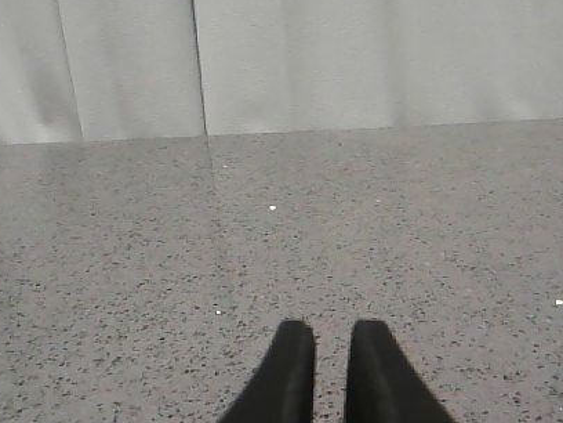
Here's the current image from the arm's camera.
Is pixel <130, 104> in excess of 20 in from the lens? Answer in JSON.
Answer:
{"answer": true}
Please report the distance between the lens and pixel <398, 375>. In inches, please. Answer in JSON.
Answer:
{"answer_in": 3.7}
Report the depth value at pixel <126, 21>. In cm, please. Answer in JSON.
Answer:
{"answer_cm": 60.7}
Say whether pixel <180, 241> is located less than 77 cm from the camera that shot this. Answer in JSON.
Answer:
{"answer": true}
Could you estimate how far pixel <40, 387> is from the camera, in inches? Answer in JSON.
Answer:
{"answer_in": 11.9}
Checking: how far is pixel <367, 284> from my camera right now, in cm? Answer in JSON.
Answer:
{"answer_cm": 35.5}
